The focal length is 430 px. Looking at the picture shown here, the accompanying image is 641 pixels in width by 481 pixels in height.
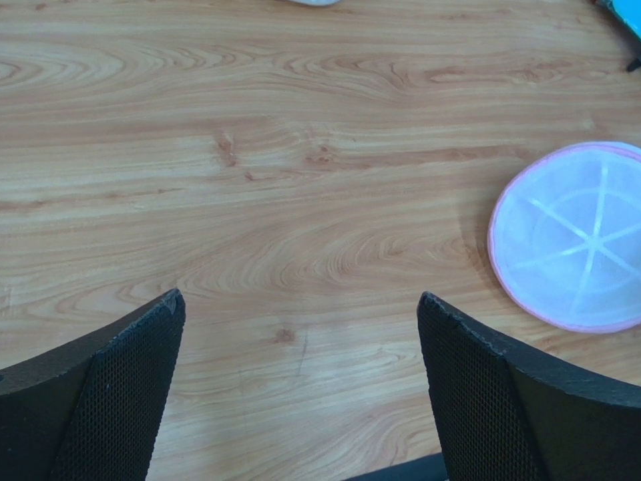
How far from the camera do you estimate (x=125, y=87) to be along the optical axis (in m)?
0.375

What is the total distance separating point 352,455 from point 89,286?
0.796 feet

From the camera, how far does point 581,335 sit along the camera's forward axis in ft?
1.413

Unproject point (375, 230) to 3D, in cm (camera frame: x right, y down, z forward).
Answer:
(5.0, -0.9, 40.2)

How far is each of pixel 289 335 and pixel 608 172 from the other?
30.3 centimetres

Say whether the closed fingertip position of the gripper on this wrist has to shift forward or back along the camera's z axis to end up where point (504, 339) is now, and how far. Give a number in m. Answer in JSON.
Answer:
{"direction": "back", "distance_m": 0.047}

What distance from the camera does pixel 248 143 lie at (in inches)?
15.43

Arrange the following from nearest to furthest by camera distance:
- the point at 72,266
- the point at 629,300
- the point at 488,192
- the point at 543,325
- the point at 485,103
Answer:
the point at 72,266
the point at 629,300
the point at 543,325
the point at 488,192
the point at 485,103

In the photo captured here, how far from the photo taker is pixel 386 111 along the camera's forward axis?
0.445 m

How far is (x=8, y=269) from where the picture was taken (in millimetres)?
308

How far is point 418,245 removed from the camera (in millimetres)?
409

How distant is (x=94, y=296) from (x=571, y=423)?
330 mm

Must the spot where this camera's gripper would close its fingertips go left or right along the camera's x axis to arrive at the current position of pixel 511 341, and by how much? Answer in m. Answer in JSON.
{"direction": "right", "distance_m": 0.051}

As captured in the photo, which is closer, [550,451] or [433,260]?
[550,451]

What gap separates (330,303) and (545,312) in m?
0.200

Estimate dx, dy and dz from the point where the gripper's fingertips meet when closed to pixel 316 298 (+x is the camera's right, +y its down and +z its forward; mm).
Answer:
(4, 29, 219)

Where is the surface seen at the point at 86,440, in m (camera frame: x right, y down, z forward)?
(-0.044, 0.038, 0.079)

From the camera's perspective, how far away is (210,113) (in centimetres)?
39.1

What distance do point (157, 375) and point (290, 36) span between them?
40.4 cm

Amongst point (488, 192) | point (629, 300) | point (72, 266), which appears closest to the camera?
point (72, 266)

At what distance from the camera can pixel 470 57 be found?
499 mm

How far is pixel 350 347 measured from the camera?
36.4 cm

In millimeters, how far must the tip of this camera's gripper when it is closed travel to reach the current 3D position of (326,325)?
220

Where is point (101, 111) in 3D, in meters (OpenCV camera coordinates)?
(-0.188, -0.110, 0.363)

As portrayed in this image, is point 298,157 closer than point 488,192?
Yes

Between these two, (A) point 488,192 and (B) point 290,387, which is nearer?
(B) point 290,387

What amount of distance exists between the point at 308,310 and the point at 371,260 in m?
0.075
